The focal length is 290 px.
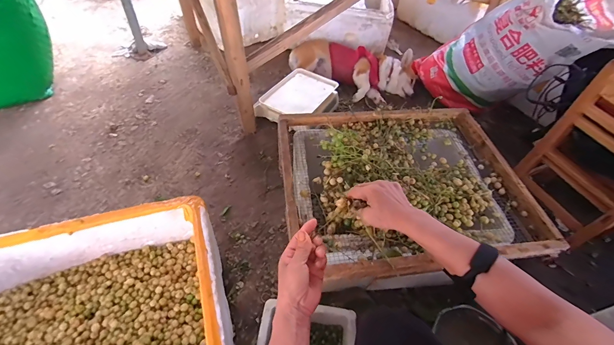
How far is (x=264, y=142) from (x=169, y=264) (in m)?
0.641

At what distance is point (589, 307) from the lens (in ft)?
2.788

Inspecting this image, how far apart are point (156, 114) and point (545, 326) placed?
1.368m

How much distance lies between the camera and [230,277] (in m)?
0.848

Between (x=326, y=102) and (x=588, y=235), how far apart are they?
3.216ft

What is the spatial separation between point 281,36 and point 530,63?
0.903m

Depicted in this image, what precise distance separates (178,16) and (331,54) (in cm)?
101.3

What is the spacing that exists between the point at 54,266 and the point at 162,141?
0.592 metres

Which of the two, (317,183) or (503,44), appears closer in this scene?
(317,183)

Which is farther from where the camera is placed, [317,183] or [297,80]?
[297,80]

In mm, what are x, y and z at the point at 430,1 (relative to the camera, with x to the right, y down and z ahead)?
(705, -977, 1659)

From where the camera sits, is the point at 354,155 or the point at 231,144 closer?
the point at 354,155

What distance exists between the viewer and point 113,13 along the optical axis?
5.569ft

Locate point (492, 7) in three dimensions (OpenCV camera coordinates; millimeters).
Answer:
(920, -821, 1445)

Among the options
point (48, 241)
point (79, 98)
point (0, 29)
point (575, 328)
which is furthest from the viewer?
point (79, 98)

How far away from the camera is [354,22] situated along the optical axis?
4.962 ft

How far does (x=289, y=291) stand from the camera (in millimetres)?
385

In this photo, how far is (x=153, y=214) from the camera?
26.00 inches

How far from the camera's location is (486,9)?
147.7 cm

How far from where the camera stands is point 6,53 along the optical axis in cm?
105.6

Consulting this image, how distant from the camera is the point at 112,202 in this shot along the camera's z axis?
0.972m

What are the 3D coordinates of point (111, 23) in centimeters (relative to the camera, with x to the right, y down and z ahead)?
(-109.5, -83.5, 163.0)

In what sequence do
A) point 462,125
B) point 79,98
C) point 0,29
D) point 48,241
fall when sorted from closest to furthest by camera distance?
point 48,241
point 462,125
point 0,29
point 79,98
